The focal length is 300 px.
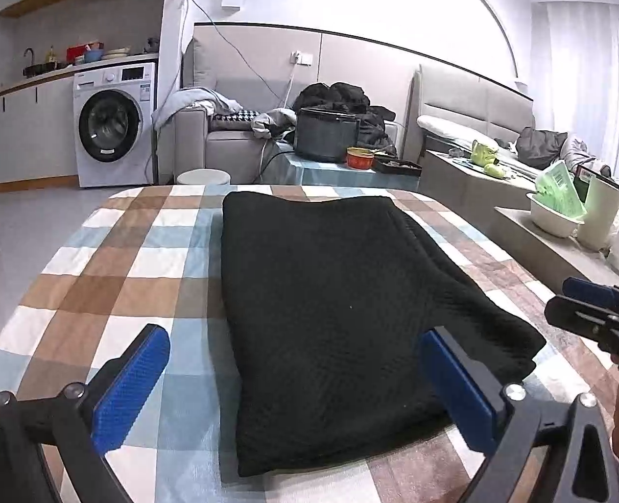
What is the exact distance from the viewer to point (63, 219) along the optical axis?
1479 mm

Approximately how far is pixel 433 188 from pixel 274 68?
185.6 cm

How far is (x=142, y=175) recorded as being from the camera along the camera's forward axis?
6.472ft

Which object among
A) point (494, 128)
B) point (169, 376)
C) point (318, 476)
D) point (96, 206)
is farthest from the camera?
point (494, 128)

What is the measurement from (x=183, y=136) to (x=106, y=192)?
83.5 cm

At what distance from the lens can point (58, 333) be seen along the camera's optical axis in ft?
0.718

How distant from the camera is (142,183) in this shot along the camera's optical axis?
2005mm

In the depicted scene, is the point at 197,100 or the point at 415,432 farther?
the point at 197,100

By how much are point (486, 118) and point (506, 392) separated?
3776mm

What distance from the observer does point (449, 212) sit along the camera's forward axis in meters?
0.625

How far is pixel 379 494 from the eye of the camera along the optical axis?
0.453ft

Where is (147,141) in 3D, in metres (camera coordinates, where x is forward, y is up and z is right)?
(1.865, 0.797, -1.171)

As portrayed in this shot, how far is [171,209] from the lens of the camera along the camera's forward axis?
497mm

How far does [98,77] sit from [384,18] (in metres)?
2.575

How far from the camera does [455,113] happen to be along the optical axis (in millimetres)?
2740

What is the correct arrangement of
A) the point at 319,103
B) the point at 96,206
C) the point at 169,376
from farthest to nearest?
the point at 319,103 > the point at 96,206 > the point at 169,376

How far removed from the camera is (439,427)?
18.2cm

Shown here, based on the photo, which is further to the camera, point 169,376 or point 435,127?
point 435,127

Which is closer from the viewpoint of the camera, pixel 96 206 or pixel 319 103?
pixel 96 206

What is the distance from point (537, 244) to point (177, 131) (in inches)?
76.34

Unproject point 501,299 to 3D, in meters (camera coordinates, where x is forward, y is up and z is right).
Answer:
(0.348, -0.066, 0.261)

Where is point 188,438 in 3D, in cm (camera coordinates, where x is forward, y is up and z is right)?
(16.3, -12.6, -7.9)

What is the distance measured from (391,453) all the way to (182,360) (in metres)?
0.177
